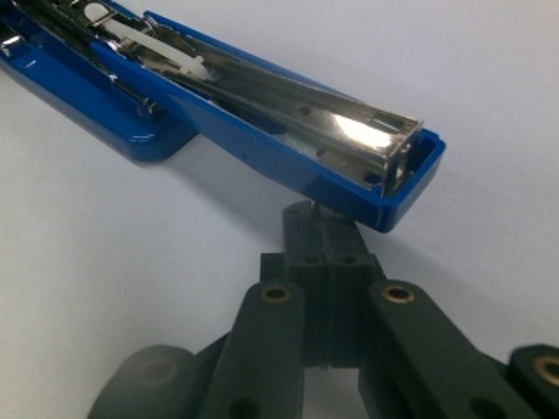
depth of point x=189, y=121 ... 12 centimeters
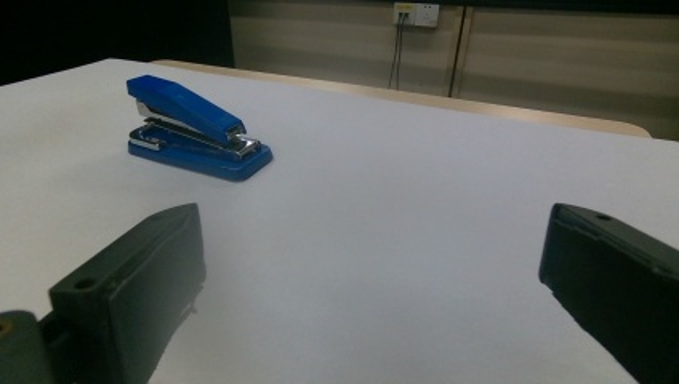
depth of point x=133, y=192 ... 26 centimeters
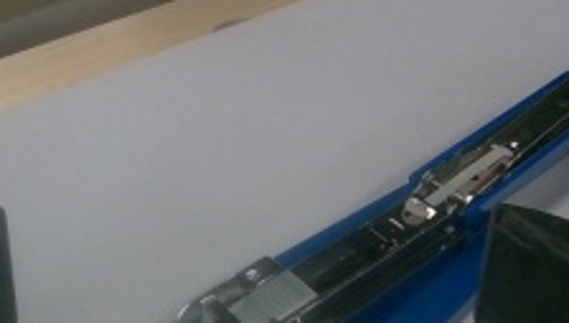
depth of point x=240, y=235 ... 22 centimeters
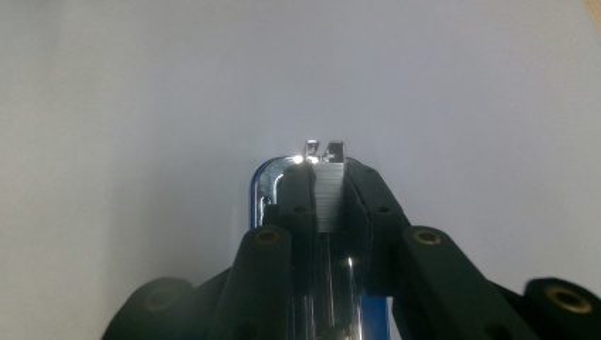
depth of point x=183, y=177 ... 15 centimeters
